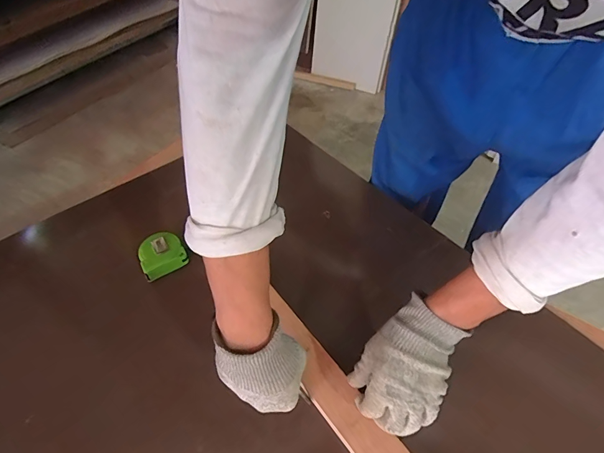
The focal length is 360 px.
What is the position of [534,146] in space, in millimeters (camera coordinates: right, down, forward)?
(310, -108, 516)

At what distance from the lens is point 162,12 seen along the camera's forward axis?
6.288 feet

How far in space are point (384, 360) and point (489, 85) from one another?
1.282 feet

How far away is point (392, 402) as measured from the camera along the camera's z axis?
0.400 m

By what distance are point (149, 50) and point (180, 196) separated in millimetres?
1548

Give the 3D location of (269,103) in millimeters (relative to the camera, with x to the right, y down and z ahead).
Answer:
(-26, -93, 267)

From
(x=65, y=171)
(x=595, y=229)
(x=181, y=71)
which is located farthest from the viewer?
(x=65, y=171)

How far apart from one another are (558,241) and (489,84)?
28.2 cm

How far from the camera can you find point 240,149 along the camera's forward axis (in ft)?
0.869

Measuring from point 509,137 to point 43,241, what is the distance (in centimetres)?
80.6

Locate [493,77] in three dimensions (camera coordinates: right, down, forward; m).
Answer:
(0.252, -0.199, 0.503)

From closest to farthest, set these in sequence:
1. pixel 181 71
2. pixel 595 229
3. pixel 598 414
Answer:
1. pixel 181 71
2. pixel 595 229
3. pixel 598 414

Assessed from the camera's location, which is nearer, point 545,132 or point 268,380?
point 268,380

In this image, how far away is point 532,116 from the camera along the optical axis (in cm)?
50.2

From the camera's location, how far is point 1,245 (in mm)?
622

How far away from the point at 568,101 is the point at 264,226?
1.392 ft

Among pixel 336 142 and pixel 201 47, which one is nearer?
pixel 201 47

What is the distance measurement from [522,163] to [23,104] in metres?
1.948

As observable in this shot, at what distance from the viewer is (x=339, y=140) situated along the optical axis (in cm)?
155.1

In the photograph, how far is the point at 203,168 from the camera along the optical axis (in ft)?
0.890

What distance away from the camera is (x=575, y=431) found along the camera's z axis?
22.49 inches

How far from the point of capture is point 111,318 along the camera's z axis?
0.672 metres
